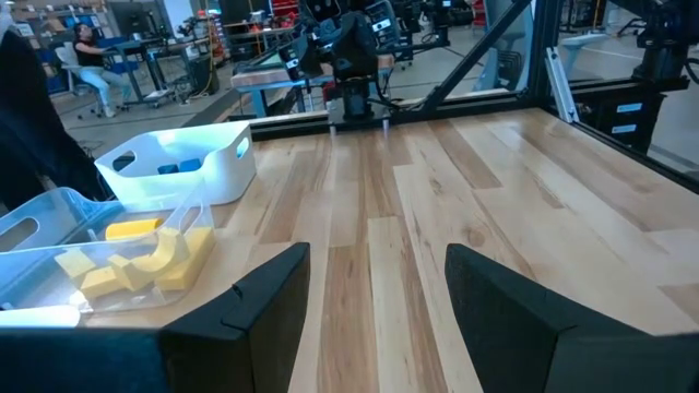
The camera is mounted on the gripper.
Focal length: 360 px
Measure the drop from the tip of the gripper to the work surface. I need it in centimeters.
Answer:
I'd estimate 16.0cm.
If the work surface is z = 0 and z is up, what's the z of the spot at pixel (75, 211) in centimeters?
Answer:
Its height is 4.8cm.
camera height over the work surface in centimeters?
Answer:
The camera is at 23.2cm.
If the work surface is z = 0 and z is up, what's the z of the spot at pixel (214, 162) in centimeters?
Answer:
It's 6.4cm up.
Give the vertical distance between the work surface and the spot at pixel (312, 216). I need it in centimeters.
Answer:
It's 0.0cm up.
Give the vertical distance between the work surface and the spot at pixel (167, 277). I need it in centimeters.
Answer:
Its height is 1.8cm.
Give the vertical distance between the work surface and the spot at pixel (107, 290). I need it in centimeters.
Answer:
Its height is 1.9cm.
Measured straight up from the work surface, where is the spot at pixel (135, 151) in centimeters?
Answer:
It's 6.0cm up.
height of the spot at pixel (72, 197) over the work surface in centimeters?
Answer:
It's 6.5cm up.
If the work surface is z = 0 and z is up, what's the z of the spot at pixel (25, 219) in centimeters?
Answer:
Its height is 6.7cm.
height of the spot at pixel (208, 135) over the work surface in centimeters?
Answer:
Its height is 6.3cm.
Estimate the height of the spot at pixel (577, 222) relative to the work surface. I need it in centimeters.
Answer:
It's 0.0cm up.
